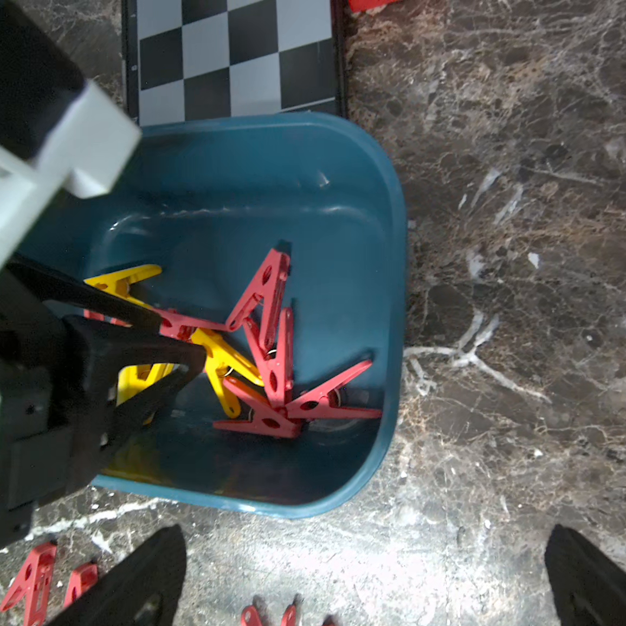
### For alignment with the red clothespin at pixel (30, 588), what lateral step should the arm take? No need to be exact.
left 234 mm

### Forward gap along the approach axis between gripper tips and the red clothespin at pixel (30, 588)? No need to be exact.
90 mm

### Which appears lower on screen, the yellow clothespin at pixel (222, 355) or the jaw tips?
the jaw tips

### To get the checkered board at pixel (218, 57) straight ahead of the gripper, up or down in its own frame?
up

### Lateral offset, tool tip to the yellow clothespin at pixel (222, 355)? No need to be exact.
left 88 mm

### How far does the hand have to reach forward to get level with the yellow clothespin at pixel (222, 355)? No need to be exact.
132 mm

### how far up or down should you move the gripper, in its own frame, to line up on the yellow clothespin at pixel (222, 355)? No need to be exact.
down 24 mm

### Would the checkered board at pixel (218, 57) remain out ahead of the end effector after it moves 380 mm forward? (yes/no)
no

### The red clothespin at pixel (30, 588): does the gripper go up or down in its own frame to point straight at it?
down

